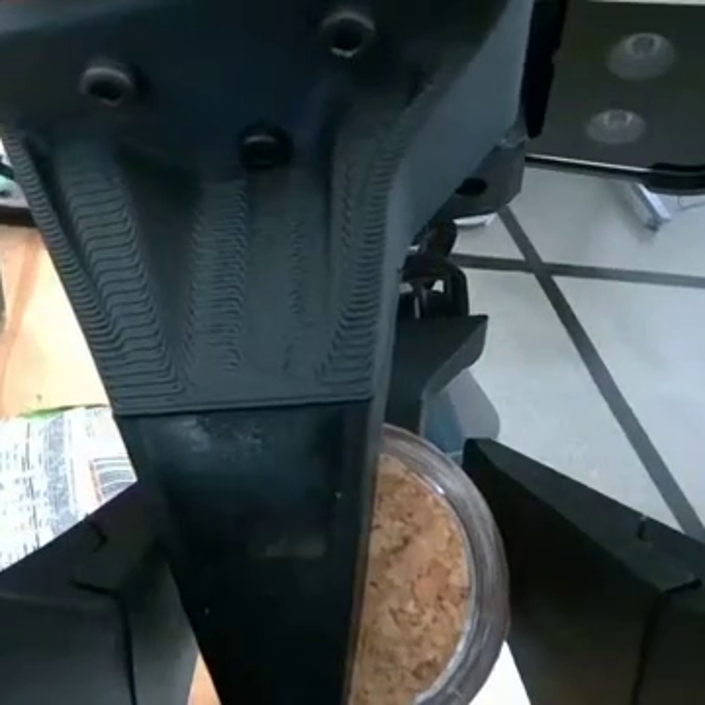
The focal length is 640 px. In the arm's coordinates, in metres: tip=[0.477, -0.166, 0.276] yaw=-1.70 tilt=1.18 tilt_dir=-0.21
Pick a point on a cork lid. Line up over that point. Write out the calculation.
Cork lid: at (431, 568)
Where the gripper would land: (338, 464)
Offset right in the picture ≈ 0.006 m
Offset up in the picture ≈ -0.026 m
Picture right, in the arm's axes = (cos(yaw), sin(yaw)) = (cos(-1.70), sin(-1.70)) = (-0.129, -0.992)
Picture up, in the arm's axes = (-sin(yaw), cos(yaw)) = (0.992, -0.129)
Move = offset right · picture right + offset up · picture up = 0.006 · (-0.129, -0.992) + (-0.026) · (0.992, -0.129) = (-0.027, -0.003) m
Target = tip + move = (0.477, -0.166) + (-0.027, -0.003) = (0.450, -0.169) m
Length of the move = √((-0.027)² + (-0.003)²) = 0.027 m
Lined up before the move (within 0.02 m)? 0.027 ≥ 0.02, so no
